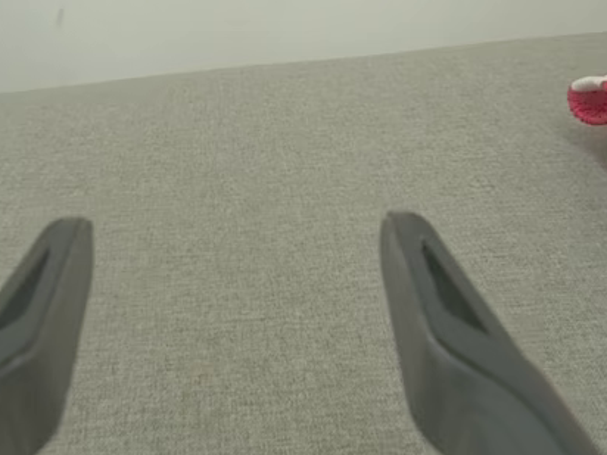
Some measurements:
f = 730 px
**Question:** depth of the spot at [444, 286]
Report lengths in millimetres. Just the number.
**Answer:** 97

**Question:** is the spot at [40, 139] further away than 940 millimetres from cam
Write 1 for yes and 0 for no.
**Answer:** 0

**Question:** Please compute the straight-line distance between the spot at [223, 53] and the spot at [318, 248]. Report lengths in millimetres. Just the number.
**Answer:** 389

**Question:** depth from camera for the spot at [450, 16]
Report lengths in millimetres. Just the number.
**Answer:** 631

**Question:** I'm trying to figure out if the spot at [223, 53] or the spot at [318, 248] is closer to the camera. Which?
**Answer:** spot at [318, 248]

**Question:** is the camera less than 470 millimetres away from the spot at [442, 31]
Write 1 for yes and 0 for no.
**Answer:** 0

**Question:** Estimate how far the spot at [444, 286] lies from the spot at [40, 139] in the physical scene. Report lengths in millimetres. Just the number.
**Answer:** 329

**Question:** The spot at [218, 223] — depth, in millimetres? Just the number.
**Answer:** 299

